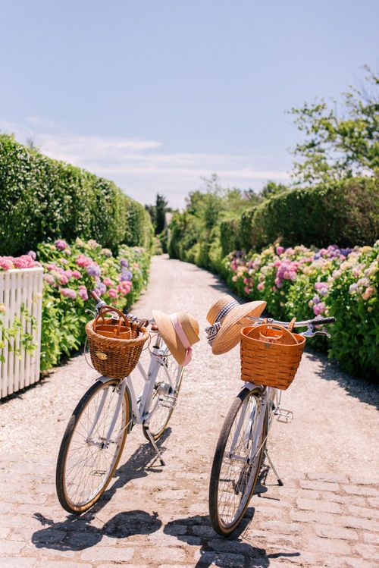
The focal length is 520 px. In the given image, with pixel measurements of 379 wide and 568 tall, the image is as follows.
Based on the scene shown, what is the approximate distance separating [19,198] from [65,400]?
120 inches

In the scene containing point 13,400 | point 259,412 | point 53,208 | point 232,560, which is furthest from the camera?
point 53,208

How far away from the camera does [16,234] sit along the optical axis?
7.03 meters

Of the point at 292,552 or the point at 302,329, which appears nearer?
the point at 292,552

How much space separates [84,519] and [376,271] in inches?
166

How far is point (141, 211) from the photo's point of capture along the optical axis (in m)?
20.3

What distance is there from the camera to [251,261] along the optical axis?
13.6 meters

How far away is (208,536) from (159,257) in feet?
145

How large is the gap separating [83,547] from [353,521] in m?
1.64

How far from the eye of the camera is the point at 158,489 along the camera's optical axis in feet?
11.6

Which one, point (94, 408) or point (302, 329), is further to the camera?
point (302, 329)

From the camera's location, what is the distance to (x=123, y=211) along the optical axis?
43.6 feet

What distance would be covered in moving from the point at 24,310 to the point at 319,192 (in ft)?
25.5

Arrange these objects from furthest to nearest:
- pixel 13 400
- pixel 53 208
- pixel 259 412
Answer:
1. pixel 53 208
2. pixel 13 400
3. pixel 259 412

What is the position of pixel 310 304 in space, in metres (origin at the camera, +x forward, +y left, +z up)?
(7.76, -1.80, -0.30)

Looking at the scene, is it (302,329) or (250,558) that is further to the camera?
(302,329)

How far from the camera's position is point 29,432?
4477mm

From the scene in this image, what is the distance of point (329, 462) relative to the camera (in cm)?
414

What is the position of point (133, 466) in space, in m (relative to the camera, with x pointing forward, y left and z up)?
(3.91, 0.42, -1.36)

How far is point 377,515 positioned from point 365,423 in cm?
183

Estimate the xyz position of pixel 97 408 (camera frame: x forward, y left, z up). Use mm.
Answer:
(3184, 561, -758)

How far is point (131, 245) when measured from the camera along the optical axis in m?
17.3

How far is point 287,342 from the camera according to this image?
319 cm
